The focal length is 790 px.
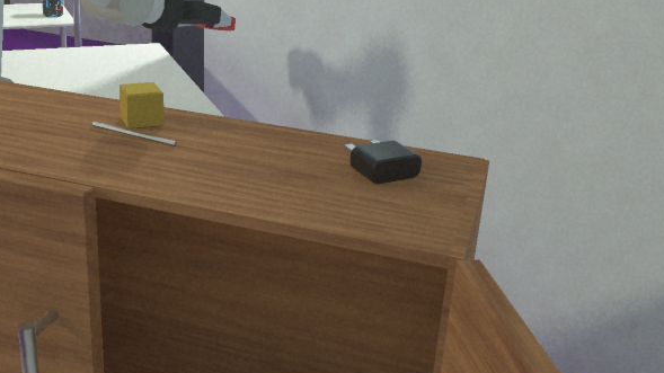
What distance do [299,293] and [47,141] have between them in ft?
0.820

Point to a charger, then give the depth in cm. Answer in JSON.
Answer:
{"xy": [384, 161], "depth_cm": 54.0}

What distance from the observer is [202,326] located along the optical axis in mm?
736

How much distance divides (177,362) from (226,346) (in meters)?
0.059

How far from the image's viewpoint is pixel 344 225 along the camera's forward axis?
19.17 inches

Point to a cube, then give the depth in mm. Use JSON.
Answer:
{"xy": [141, 105], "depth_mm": 604}

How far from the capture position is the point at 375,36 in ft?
3.721

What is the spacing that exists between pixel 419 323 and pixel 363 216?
202mm

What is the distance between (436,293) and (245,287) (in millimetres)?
170

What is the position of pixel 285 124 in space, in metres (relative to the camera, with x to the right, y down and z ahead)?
(-0.088, -0.118, 1.507)

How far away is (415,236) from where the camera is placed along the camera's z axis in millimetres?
482

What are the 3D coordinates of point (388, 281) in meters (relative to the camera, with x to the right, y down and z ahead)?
(0.046, 0.078, 0.663)

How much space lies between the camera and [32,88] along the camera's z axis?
0.683 meters

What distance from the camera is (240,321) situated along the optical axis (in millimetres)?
721

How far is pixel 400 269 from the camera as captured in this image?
0.655m

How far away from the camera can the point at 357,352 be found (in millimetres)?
698
